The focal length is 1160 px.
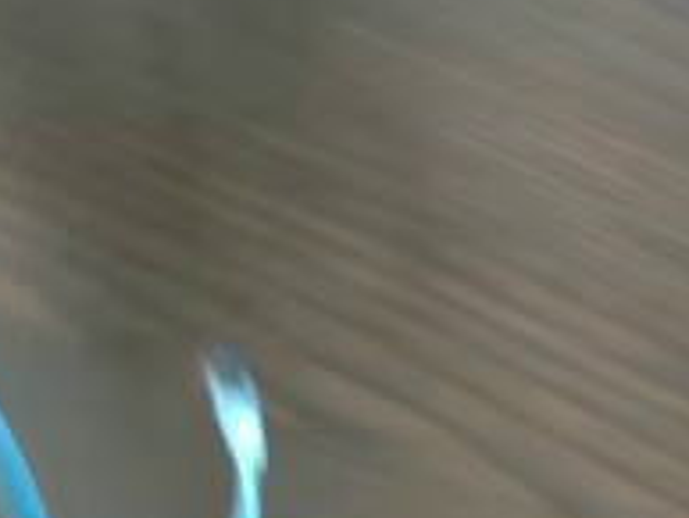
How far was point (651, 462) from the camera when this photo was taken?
1.373ft

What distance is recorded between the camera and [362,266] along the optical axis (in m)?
0.40

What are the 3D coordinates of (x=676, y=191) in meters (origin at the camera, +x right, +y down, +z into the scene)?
(0.113, -0.023, 0.446)

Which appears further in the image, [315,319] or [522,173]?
[522,173]

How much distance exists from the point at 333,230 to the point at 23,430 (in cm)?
12.4

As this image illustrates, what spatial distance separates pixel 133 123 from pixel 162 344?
2.98 inches

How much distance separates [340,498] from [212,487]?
4.2cm

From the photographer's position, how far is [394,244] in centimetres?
40.7

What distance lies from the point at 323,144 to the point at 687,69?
0.464ft

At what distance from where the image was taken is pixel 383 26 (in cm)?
42.5

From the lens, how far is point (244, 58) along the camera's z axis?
406 mm

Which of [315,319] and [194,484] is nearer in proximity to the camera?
[194,484]

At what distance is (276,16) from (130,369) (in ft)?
0.45

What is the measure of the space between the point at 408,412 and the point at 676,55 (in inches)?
6.67

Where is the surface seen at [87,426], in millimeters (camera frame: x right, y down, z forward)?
(-81, 53, 360)

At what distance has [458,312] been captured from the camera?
0.41 meters

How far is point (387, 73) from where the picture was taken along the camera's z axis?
42.2 centimetres

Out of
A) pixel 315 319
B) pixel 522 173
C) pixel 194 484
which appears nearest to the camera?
pixel 194 484

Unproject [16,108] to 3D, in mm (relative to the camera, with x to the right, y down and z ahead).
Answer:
(-109, -50, 376)

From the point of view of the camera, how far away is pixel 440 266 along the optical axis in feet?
1.35

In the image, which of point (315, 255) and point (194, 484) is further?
point (315, 255)

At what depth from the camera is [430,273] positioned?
0.41 meters

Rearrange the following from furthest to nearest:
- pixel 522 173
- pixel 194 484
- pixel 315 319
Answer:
pixel 522 173 > pixel 315 319 > pixel 194 484
